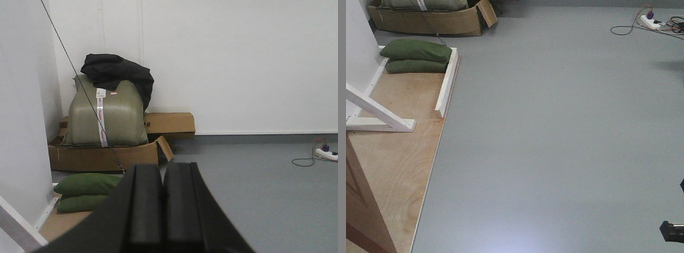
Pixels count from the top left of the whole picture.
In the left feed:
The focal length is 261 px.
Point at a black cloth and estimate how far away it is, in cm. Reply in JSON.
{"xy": [119, 71], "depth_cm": 214.8}
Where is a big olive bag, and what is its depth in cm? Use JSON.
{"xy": [109, 113], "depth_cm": 198.0}
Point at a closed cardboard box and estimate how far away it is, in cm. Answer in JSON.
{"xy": [169, 123], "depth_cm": 228.5}
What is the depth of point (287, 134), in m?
2.608
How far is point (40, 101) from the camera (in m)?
1.532
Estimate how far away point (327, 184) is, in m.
1.891
